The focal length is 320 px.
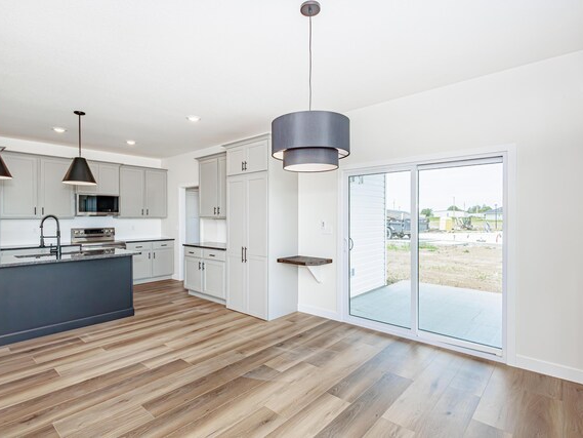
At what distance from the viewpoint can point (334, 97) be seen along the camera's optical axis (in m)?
3.73

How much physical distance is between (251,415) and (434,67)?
3.30m

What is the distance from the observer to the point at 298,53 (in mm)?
2735

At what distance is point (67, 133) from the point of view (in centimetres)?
511

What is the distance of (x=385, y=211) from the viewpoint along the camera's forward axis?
401 cm

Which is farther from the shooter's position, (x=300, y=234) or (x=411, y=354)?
(x=300, y=234)

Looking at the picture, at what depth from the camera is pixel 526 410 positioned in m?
2.39

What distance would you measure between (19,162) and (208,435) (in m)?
5.52

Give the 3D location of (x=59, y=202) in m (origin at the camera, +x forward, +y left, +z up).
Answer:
(5.63, 4.12, 0.29)

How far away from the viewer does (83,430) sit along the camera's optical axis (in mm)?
2090

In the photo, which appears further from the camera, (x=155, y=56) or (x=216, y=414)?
(x=155, y=56)

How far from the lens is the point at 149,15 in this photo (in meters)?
2.18

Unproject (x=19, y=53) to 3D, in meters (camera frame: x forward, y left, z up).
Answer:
(2.62, 2.25, 1.37)

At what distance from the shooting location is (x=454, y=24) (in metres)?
2.36

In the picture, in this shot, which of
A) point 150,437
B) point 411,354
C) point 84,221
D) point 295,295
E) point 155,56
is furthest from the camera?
point 84,221

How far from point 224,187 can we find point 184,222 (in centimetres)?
186

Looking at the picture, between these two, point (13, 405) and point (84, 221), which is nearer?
point (13, 405)

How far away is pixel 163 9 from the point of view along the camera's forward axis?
2.12 metres

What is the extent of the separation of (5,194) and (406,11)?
20.2 feet

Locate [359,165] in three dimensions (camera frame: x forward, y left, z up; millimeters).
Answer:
(4099, -850, 671)

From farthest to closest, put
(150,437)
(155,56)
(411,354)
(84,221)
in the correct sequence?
1. (84,221)
2. (411,354)
3. (155,56)
4. (150,437)

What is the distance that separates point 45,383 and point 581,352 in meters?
4.50

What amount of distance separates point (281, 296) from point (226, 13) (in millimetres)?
3459
